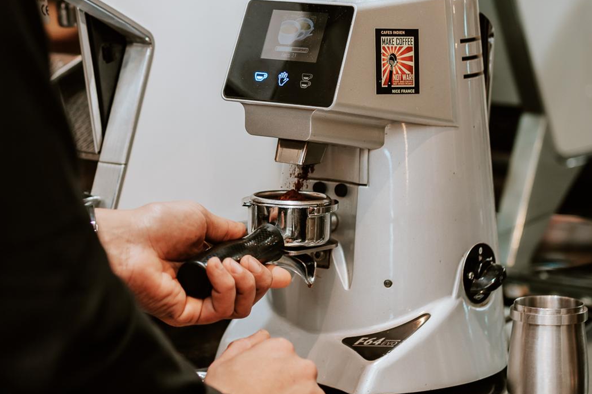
<question>What's the range from the camera to the white grinder body?</question>
<answer>The range from the camera to the white grinder body is 1.64 m.</answer>
<question>How far apart are the white grinder body at column 383, row 177 and the f64 evo badge at column 383, row 339 in real space, point to point?</question>
<answer>The straight-line distance between the white grinder body at column 383, row 177 and the f64 evo badge at column 383, row 339 is 0.15 m.</answer>
<question>Whats the length of the f64 evo badge at column 383, row 339</question>
<answer>The object referred to as the f64 evo badge at column 383, row 339 is roughly 0.08 m long.</answer>
